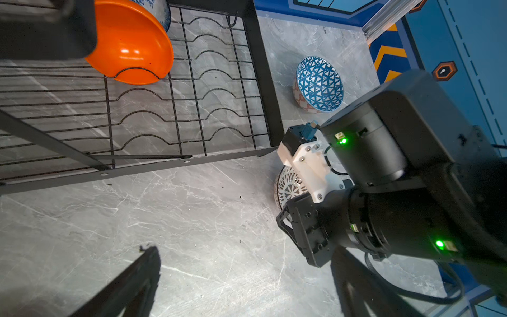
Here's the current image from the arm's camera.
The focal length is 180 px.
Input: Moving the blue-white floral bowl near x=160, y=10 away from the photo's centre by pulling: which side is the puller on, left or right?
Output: left
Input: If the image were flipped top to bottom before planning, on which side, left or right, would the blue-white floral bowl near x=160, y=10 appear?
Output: left
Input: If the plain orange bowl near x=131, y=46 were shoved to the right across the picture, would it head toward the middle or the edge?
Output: the middle
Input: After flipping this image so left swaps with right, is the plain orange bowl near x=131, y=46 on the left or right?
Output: right
